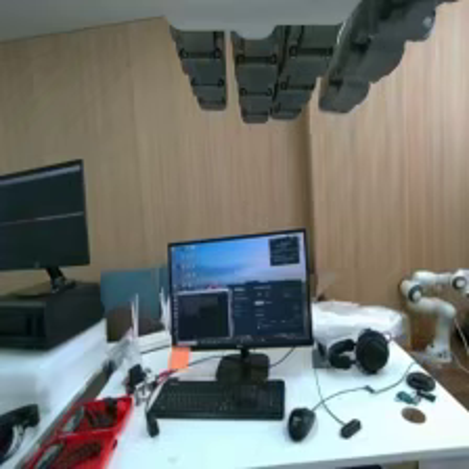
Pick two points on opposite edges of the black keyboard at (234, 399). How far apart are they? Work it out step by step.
True size ≈ 43.1 cm
Edges: (158, 398), (283, 401)
Size in pixels = √((283 − 158)² + (401 − 398)²) = 125 px
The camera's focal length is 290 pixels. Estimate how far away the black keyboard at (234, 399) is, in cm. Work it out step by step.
Depth = focal length × true size ÷ size in pixels = 290 × 43.1 ÷ 125 = 100.0 cm
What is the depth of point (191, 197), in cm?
283.6
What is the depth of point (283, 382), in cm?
99.6
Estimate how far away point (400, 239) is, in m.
2.529
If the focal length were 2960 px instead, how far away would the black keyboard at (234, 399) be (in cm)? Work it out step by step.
Depth = focal length × true size ÷ size in pixels = 2960 × 43.1 ÷ 125 = 1020.6 cm
